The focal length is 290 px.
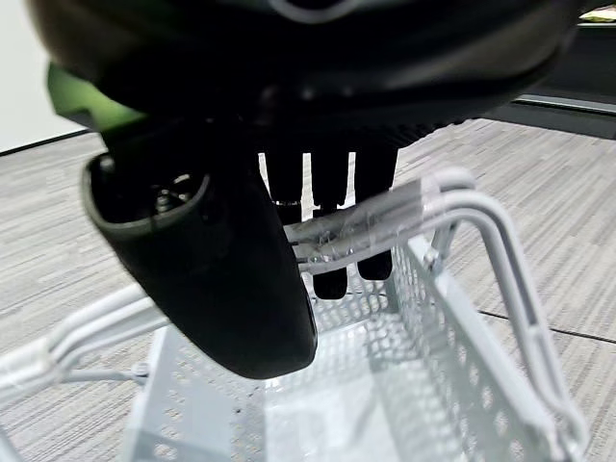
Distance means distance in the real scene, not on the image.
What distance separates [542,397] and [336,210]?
13.2cm

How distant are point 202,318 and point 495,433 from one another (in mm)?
183

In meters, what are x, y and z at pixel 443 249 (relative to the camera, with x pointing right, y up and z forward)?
(0.079, -0.005, 0.171)

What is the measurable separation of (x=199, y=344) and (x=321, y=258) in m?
0.045

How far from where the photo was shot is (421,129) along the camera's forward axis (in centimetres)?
6.5

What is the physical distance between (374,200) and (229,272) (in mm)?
60

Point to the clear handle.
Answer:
(386, 218)

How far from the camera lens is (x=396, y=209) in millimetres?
99

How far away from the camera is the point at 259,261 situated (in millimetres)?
64

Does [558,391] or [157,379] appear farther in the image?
[157,379]

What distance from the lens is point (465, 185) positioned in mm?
102

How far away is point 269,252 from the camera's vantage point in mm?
65

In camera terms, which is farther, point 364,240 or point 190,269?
point 364,240

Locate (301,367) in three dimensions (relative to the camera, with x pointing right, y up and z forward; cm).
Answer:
(-0.2, -4.0, 9.1)

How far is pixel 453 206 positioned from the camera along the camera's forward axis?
0.322 ft

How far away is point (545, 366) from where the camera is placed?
135mm

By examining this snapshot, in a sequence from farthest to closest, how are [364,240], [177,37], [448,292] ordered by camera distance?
1. [448,292]
2. [364,240]
3. [177,37]

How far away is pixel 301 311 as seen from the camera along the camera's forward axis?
0.079m
